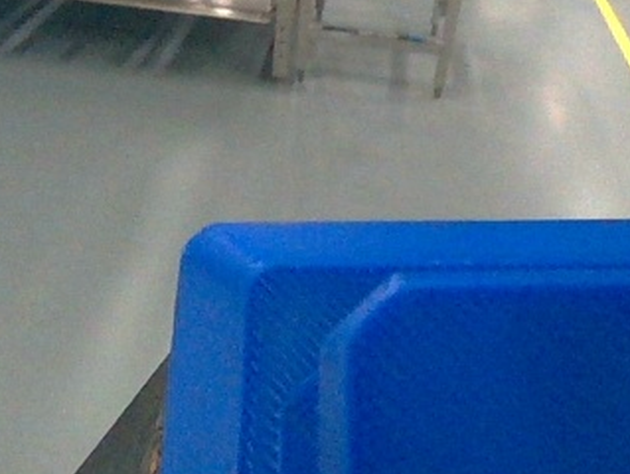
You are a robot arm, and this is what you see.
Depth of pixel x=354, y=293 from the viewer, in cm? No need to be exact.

Pixel x=354, y=293 has a depth from the camera of 6 cm.

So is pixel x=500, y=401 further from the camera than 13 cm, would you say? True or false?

false

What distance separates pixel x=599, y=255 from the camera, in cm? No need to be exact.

Relative to the camera, pixel x=599, y=255 sits at a depth of 6 cm.

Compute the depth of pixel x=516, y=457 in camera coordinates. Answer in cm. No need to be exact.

Pixel x=516, y=457 lies at roughly 6 cm from the camera.

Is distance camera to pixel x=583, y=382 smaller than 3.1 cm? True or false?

false

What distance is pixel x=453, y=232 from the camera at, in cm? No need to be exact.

In camera coordinates, pixel x=453, y=232 has a depth of 7 cm.

